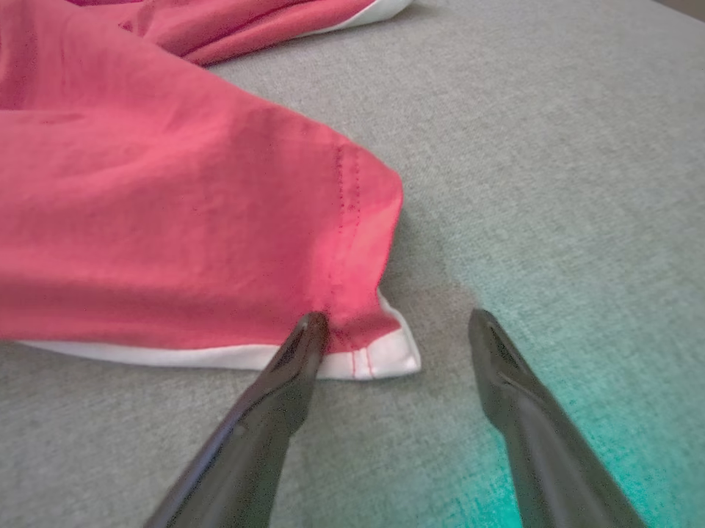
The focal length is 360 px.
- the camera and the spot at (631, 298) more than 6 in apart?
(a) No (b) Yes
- a
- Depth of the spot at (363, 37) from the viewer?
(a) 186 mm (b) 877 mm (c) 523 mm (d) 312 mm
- a
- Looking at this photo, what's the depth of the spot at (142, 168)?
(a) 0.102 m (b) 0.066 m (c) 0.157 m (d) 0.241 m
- a
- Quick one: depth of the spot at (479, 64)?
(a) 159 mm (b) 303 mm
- a
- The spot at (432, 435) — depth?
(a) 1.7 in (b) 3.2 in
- b
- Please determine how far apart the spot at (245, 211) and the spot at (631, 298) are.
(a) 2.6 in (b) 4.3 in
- b
